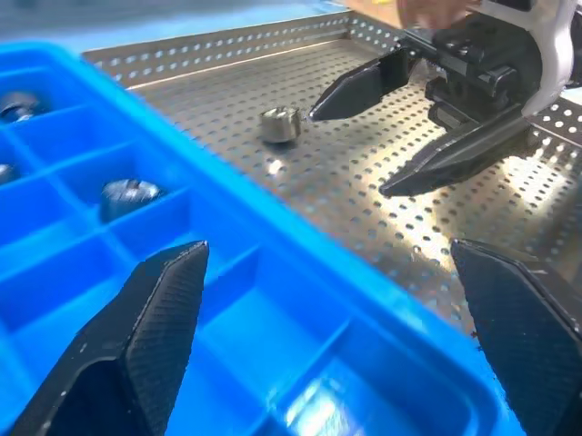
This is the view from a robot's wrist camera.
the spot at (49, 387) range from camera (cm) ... 6
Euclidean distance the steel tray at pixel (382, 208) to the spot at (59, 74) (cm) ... 26
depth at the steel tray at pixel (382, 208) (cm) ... 29
